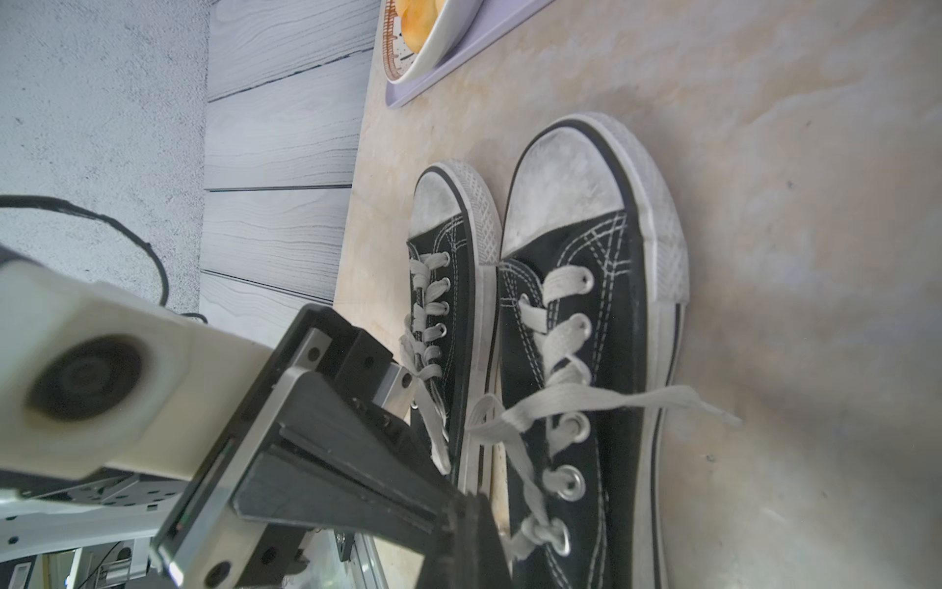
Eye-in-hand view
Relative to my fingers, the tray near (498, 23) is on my right.
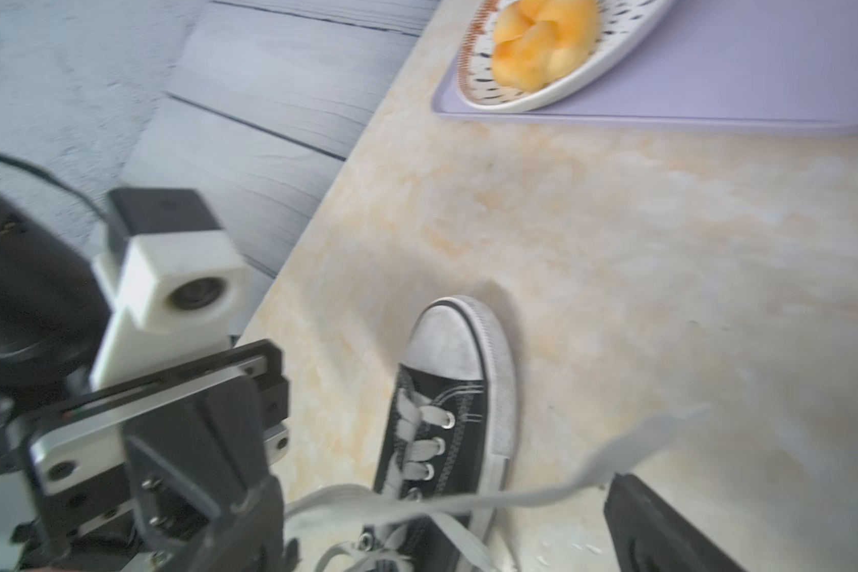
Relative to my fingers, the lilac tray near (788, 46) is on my right.
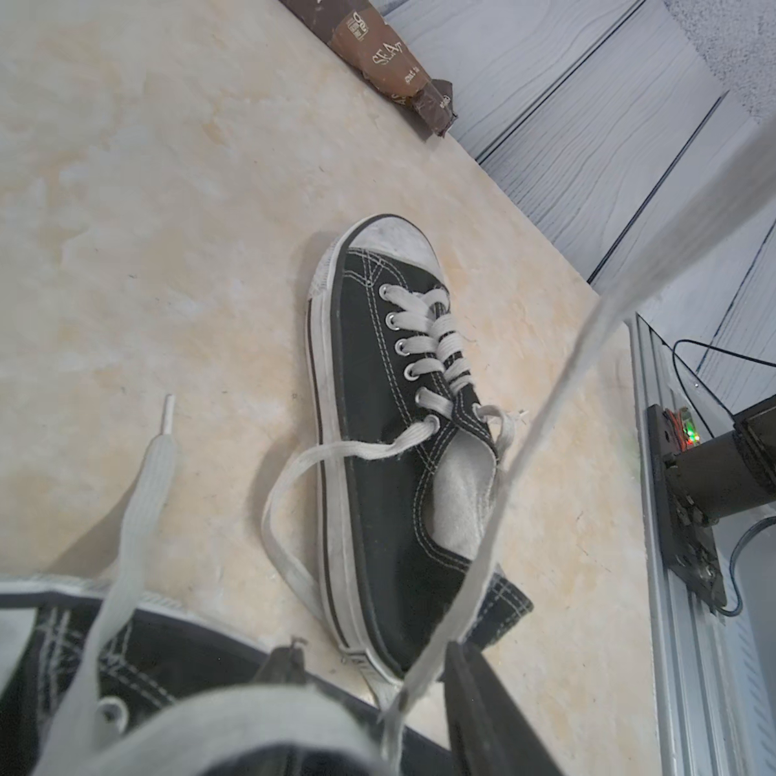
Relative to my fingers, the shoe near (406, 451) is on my right.
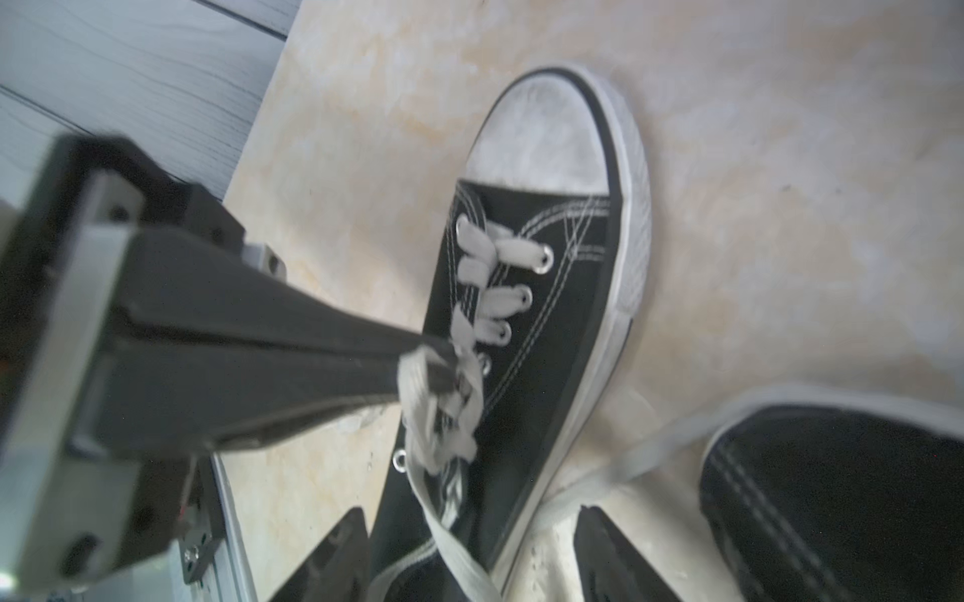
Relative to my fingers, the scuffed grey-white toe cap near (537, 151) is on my right.
